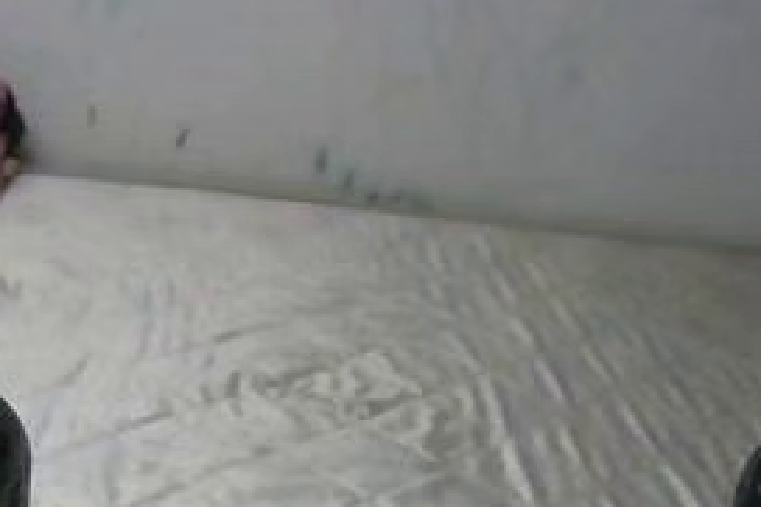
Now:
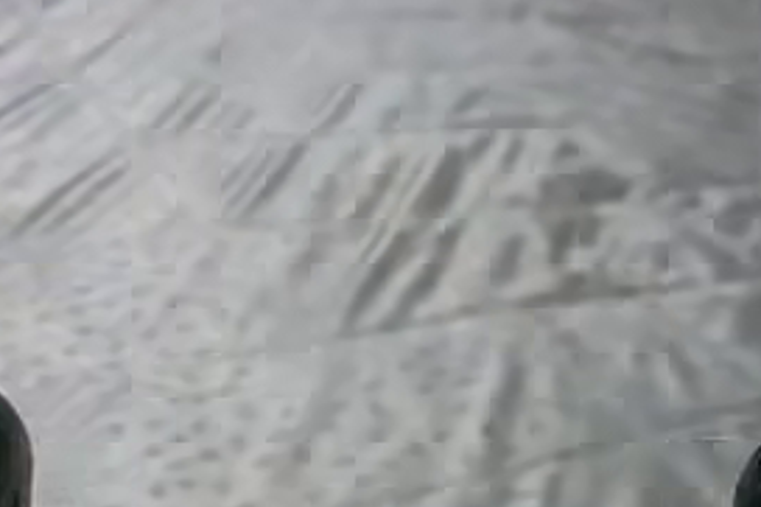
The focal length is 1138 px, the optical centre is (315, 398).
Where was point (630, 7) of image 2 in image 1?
[330, 344]
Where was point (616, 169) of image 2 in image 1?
out of view
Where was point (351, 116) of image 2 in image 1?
out of view
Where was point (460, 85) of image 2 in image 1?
out of view
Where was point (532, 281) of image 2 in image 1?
out of view
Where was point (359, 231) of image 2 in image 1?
out of view
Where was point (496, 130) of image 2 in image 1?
out of view
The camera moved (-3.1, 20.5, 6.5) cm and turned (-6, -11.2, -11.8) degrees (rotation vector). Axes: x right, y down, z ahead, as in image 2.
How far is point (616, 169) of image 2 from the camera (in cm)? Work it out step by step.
Same point in image 1: out of view, so can't triangulate
Estimated depth ~ 69.5 cm
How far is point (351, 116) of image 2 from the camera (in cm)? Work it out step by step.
Same point in image 1: out of view, so can't triangulate
Estimated depth ~ 68.0 cm
